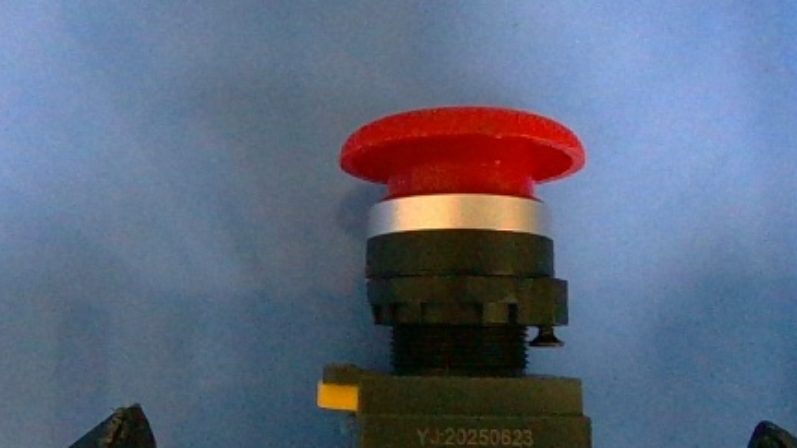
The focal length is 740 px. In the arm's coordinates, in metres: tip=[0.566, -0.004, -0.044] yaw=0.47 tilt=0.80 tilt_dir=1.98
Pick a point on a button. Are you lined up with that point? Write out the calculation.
Button: pixel (467, 288)
Where the gripper would land if it went straight down: (434, 416)
Gap right in the picture: about 0.005 m
Gap up in the picture: about 0.018 m
Picture right, in the arm's axes = (cos(yaw), sin(yaw)) = (cos(0.47), sin(0.47)) = (0.892, 0.453)
Picture up, in the arm's axes = (-sin(yaw), cos(yaw)) = (-0.453, 0.892)
Move = gap right * picture right + gap up * picture up = 0.005 * (0.892, 0.453) + 0.018 * (-0.453, 0.892) = (-0.004, 0.018) m
Goal = tip + move = (0.566, -0.004) + (-0.004, 0.018) = (0.562, 0.014) m
Length of the move = sqrt((-0.004)^2 + 0.018^2) = 0.018 m
Lined up (within 0.02 m)? 0.018 < 0.02, so yes
